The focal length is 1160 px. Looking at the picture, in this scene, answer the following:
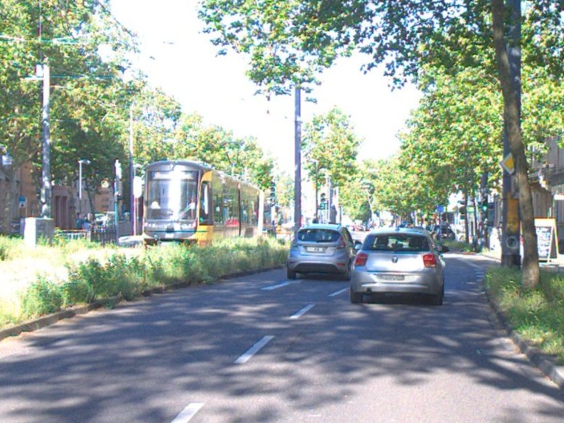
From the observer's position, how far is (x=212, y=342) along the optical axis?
49.0ft

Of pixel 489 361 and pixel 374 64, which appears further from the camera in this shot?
pixel 374 64

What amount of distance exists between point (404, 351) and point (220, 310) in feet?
21.0

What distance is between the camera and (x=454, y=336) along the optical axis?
1582cm

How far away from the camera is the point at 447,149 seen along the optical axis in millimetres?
54587

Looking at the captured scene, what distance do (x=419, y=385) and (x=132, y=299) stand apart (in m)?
11.0

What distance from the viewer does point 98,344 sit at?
14.5 m

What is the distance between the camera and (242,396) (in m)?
10.4

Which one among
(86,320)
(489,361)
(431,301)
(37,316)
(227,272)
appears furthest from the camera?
(227,272)

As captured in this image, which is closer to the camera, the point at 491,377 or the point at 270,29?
the point at 491,377

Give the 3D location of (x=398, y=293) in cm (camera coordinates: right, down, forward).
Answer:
(212, 141, 2099)

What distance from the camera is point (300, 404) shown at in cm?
982

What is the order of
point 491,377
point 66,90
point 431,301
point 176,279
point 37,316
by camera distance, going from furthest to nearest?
1. point 66,90
2. point 176,279
3. point 431,301
4. point 37,316
5. point 491,377

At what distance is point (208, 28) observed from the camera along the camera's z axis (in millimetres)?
40402

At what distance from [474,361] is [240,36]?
2954 centimetres

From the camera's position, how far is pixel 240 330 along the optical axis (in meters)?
16.5

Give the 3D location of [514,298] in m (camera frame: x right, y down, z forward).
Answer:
(3.92, 1.39, 19.30)

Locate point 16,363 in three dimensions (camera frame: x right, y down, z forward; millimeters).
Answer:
(-2805, 1545, 12488)

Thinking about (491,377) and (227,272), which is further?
(227,272)

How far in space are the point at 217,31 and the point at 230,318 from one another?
23.3 m

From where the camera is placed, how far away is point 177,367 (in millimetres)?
12373

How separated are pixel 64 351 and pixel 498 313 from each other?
330 inches

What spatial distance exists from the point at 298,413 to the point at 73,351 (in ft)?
16.8
